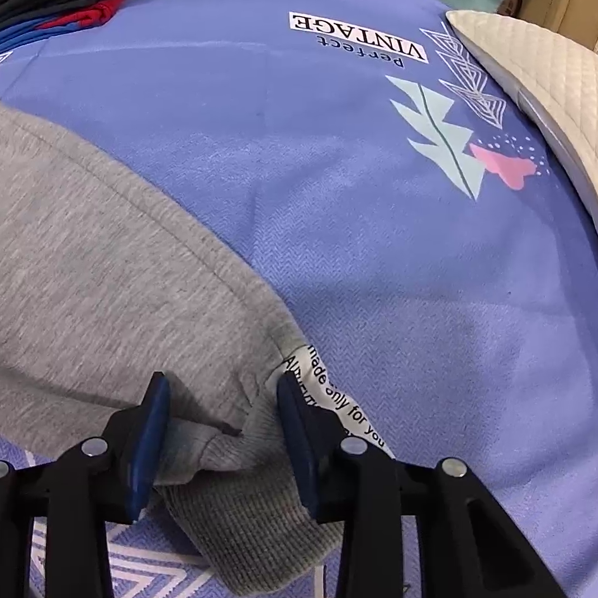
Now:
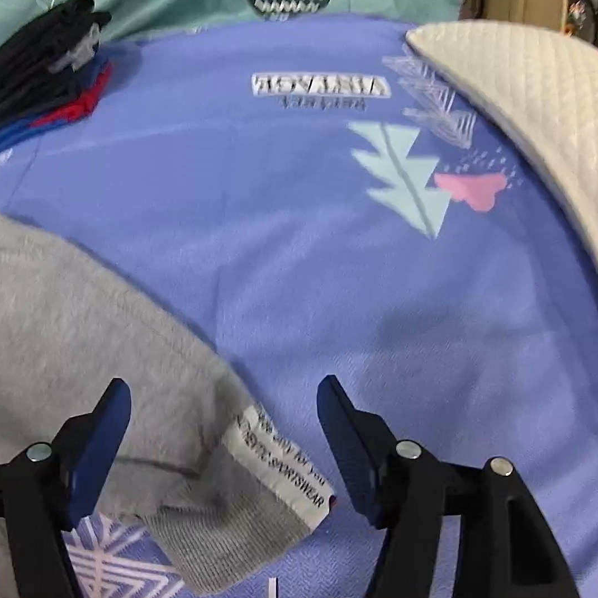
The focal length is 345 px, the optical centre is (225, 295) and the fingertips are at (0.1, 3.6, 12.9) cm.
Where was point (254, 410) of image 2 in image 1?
[306, 352]
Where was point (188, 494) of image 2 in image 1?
[228, 456]
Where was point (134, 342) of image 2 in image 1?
[151, 251]
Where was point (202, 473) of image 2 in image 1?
[242, 430]
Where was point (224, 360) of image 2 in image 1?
[269, 286]
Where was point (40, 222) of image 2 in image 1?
[38, 114]
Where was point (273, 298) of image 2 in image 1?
[318, 225]
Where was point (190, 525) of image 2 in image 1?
[231, 498]
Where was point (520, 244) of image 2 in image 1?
[548, 228]
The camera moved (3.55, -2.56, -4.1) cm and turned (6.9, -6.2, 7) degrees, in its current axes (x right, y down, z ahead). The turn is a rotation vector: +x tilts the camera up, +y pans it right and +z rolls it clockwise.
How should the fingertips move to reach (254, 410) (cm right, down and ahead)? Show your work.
Same point in image 1: (306, 352)
Lens distortion: small
With the camera's turn undone = (306, 352) rotated by (-6.9, 6.2, -7) degrees = (359, 385)
Parallax in x = 359 - 254 = 105 px
Pixels from centre = 359 - 225 = 134 px
Depth = (focal length * move right - pixels from centre * move ahead) / parallax = (345 * 3.55 - 134 * (-4.1)) / 105 = (1224.75 - (-549.4)) / 105 = 1774.15 / 105 = 16.9 cm
Right of the camera ≈ 1.5 cm
Down from the camera ≈ 5.9 cm
From the fingertips = (right, down, depth) - fingertips = (1.5, 5.9, 16.9) - (0.1, 3.6, 12.9) = (1.4, 2.3, 4.0) cm
Is that point where the fingertips would close? no
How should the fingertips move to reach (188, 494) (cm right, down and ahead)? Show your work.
Same point in image 1: (228, 456)
Lens distortion: significant, but it mostly cancels in the depth
With the camera's turn undone = (228, 456) rotated by (-6.9, 6.2, -7) degrees = (291, 508)
Parallax in x = 291 - 188 = 103 px
Pixels from centre = 291 - 225 = 66 px
Depth = (focal length * move right - pixels from centre * move ahead) / parallax = (345 * 3.55 - 66 * (-4.1)) / 103 = (1224.75 - (-270.6)) / 103 = 1495.35 / 103 = 14.5 cm
Right of the camera ≈ -1.8 cm
Down from the camera ≈ 9.5 cm
From the fingertips = (right, down, depth) - fingertips = (-1.8, 9.5, 14.5) - (0.1, 3.6, 12.9) = (-1.9, 5.9, 1.6) cm
Is that point where the fingertips would close? no
